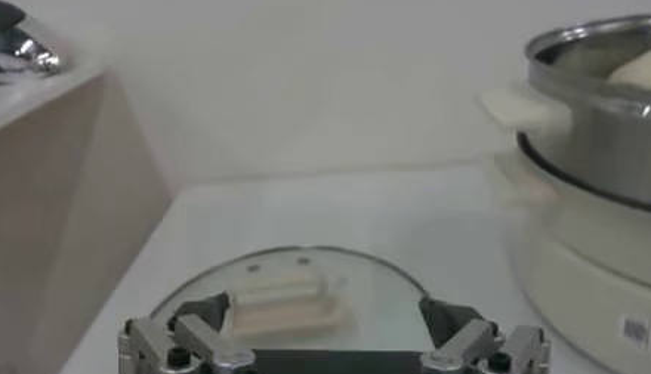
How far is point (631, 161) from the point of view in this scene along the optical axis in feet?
0.976

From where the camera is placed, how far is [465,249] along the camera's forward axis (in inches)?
21.01

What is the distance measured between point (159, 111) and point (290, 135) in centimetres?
20.0

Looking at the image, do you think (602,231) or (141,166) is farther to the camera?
(141,166)

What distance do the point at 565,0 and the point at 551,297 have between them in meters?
0.414

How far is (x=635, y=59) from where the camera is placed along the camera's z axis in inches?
17.08

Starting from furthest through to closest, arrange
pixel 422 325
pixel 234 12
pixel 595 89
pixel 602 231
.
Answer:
pixel 234 12 > pixel 422 325 > pixel 602 231 > pixel 595 89

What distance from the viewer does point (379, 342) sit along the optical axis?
426 mm

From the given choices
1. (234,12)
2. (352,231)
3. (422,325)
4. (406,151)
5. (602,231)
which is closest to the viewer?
(602,231)

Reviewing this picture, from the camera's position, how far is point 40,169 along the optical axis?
0.765 m

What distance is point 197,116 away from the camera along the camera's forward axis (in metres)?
0.714

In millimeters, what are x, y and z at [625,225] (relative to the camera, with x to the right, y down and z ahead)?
(191, 24, 316)

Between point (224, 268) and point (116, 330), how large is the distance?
0.125m

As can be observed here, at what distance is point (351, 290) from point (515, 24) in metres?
0.415

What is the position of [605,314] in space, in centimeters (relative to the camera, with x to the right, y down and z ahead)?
(19.9, 9.0, 35.2)

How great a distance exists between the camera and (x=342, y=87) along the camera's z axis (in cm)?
68.7

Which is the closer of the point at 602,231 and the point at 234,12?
the point at 602,231

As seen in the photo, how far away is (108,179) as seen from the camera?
0.766 metres

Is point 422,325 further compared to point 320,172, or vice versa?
point 320,172

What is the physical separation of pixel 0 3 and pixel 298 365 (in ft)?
2.249

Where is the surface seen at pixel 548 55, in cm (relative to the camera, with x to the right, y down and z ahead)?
(19.1, -11.3, 42.4)

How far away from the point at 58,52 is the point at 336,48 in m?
0.375

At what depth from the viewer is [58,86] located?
1.914 ft
